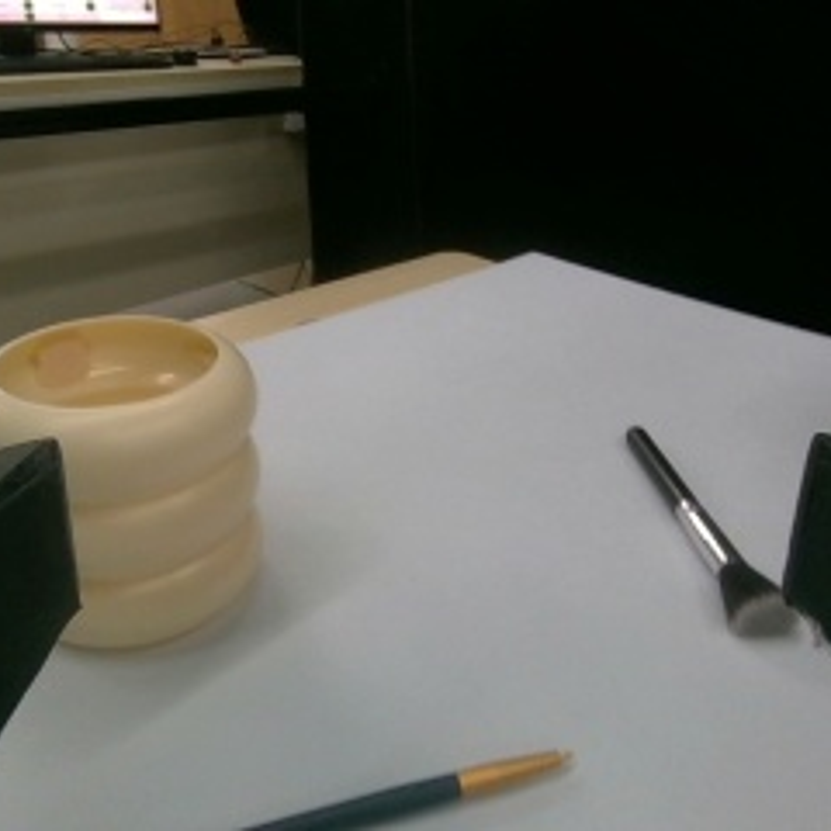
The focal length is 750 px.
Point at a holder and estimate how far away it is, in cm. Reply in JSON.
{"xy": [112, 479], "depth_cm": 23.6}
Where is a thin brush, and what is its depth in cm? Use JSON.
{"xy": [406, 794], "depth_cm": 22.4}
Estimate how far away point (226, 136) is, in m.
1.745
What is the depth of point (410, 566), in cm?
32.2
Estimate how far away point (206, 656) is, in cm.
27.6
